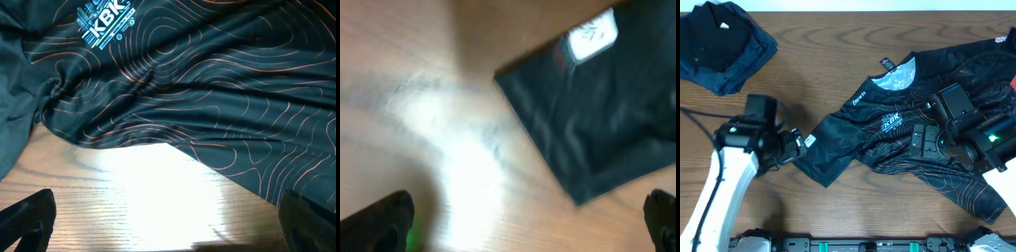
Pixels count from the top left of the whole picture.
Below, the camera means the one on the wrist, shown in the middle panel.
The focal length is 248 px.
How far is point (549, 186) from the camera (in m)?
0.231
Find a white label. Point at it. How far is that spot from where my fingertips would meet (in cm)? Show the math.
Where the fingertips would meet: at (528, 203), depth ≈ 9.5 cm
White label: at (593, 35), depth ≈ 18.6 cm
Ahead = object depth − fingertip depth = 18.6 − 9.5 = 9.1 cm
Right of the fingertips ≈ 4.9 cm
Down from the fingertips ≈ -9.5 cm
Straight-line distance = √(ahead² + right² + down²) = √(9.1² + 4.9² + (-9.5)²) = 14.0 cm
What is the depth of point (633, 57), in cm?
19.5
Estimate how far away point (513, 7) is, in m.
0.172
